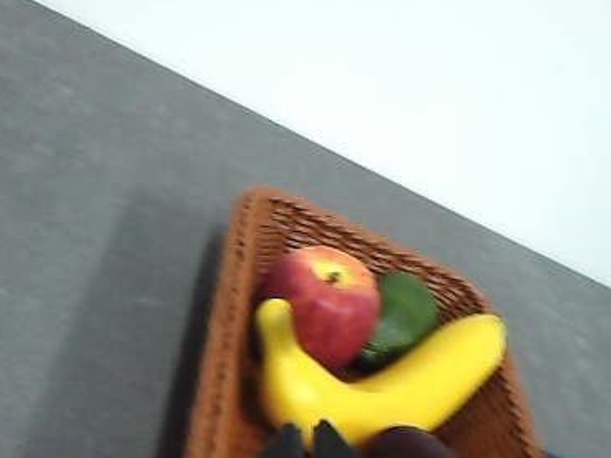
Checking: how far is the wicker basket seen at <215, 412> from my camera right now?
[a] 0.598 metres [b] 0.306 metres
b
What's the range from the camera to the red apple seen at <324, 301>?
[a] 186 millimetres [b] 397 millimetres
b
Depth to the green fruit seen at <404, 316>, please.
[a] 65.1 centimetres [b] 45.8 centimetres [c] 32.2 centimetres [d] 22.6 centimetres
b
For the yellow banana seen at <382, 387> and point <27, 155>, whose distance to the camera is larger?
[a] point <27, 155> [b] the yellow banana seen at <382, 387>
a
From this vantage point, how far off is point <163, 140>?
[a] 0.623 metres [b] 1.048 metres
a
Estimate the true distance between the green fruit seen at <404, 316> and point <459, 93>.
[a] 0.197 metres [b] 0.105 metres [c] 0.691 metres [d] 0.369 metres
d
